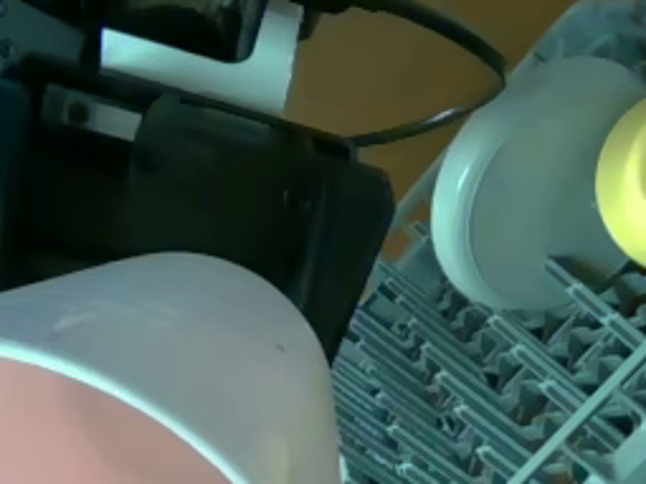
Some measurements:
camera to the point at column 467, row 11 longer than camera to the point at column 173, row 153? Yes.
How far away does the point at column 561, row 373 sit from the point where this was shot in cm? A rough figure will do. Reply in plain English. From where the picture was taken, the point at column 561, row 373 is about 57 cm away.
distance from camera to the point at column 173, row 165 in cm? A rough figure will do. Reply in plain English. The point at column 173, row 165 has a depth from the camera of 22 cm.
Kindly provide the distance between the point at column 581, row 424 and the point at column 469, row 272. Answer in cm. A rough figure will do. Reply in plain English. Taking depth into account, the point at column 581, row 424 and the point at column 469, row 272 are 16 cm apart.
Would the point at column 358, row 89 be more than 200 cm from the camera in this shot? No.
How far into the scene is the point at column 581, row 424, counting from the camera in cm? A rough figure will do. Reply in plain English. Looking through the camera, the point at column 581, row 424 is about 41 cm away.
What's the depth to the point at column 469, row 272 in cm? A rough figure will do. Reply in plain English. The point at column 469, row 272 has a depth from the camera of 55 cm.
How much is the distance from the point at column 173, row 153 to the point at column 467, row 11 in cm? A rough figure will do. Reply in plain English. The actual distance between the point at column 173, row 153 and the point at column 467, row 11 is close to 73 cm.
